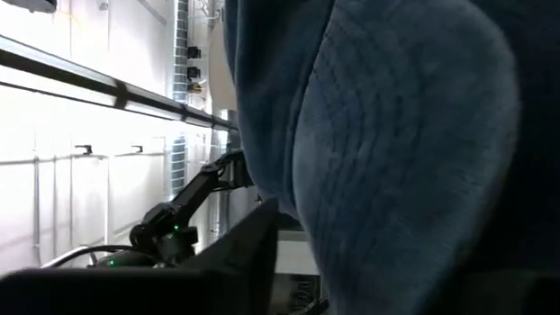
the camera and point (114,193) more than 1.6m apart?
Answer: Yes.
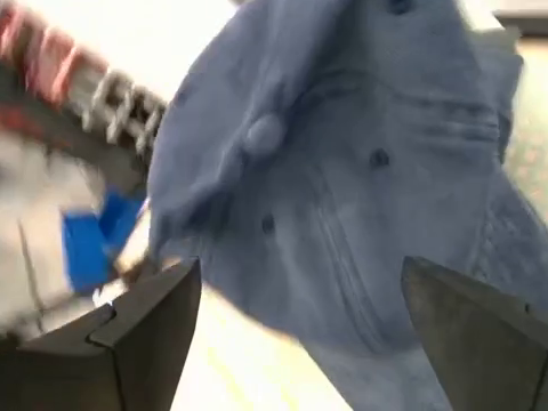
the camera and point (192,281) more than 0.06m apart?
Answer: Yes.
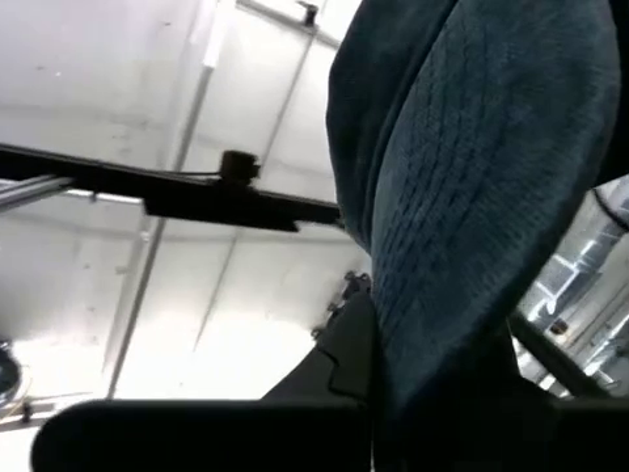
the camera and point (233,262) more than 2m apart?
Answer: Yes.
